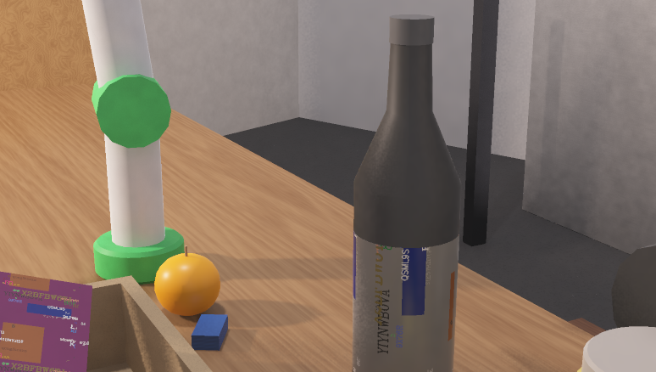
1. Quick one: depth of the block @ (x=209, y=332)? Answer in cm. A rough figure will do. Return JSON.
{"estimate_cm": 81}
2. Quick one: depth of the bottle @ (x=406, y=234)? Answer in cm. A rough figure will do. Return JSON.
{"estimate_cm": 63}
3. Quick one: depth of the spot at (x=437, y=217)? Answer in cm. A rough figure will do. Return JSON.
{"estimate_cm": 63}
